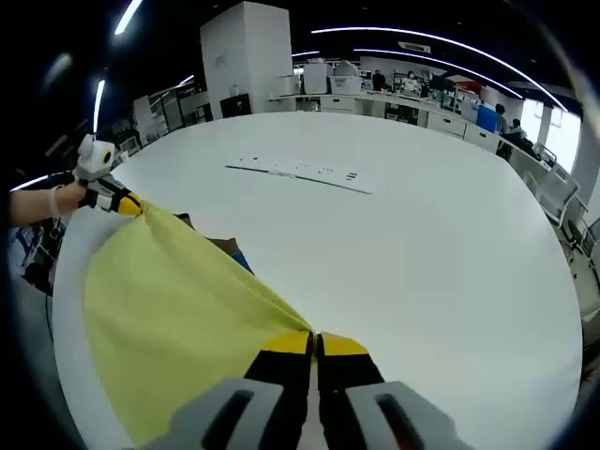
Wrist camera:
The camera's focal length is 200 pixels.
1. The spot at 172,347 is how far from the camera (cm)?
Looks like 11 centimeters.
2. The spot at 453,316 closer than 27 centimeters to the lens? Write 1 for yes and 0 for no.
1
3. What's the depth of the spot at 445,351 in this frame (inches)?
It's about 4 inches away.
